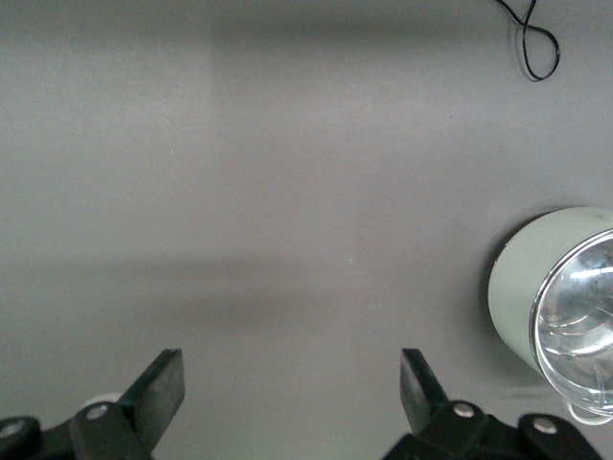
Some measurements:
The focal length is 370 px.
distance from camera to the spot at <204, 91>? (in centimetres) Number only. -> 51.1
Please estimate how far the spot at <465, 136> lies from the spot at <314, 445>. (in centimetres) Number only. -> 54.7
Tell me the distance from the viewpoint to the silver pot seen at <560, 307>. (in centimetres) Number only. -> 54.0
depth check: the spot at <465, 136> beyond the spot at <314, 445>? (Y/N) -> N
Distance of the spot at <124, 224> from the lens? (in centimetres) Number only. -> 54.8
How far off is the spot at <211, 275> from the silver pot seen at <560, 307>? (in centimetres) Number only. -> 52.1
how far is the spot at <204, 91> from the spot at <124, 224> in real life
(in centimetres) Number only. -> 22.8
Quick one: depth of the spot at <423, 165>? (in centimetres) Number only. -> 53.1
